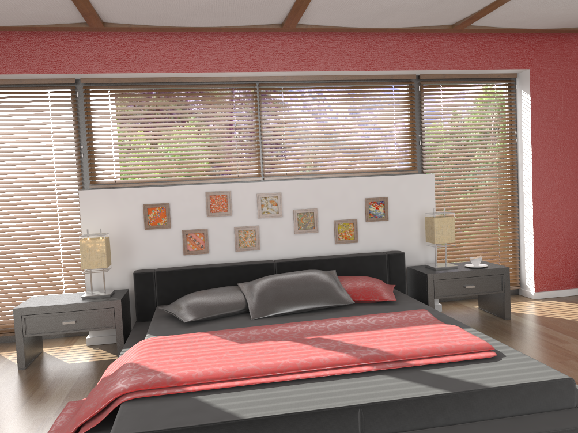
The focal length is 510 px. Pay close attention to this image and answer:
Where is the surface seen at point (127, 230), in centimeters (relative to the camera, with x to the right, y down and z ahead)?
(-125, 11, 397)

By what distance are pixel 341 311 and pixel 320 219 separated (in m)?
1.06

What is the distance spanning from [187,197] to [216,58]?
115cm

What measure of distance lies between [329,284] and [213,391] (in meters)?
1.51

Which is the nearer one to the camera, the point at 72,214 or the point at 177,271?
the point at 177,271

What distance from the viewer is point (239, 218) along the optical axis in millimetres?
4118

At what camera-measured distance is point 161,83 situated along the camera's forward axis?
4.26 m

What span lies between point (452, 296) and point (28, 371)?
3109 mm

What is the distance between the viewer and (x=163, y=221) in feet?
13.2

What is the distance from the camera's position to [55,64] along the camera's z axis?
392 centimetres

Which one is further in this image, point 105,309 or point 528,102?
point 528,102

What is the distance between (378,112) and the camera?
463 centimetres

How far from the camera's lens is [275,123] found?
4472mm

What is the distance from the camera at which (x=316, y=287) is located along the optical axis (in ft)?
11.3

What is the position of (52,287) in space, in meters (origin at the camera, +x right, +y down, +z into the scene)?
(-1.93, 0.58, 4.17)

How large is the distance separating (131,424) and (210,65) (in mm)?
2992

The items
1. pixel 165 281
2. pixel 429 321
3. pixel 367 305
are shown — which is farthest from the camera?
pixel 165 281

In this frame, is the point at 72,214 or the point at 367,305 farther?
the point at 72,214

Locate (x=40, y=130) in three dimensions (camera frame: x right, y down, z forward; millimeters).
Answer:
(-1995, -686, 4102)

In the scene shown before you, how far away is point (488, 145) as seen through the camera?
4778mm

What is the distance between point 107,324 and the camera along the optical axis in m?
3.56

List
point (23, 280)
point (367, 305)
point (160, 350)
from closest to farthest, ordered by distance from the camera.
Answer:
point (160, 350)
point (367, 305)
point (23, 280)

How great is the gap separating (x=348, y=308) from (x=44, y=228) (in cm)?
254
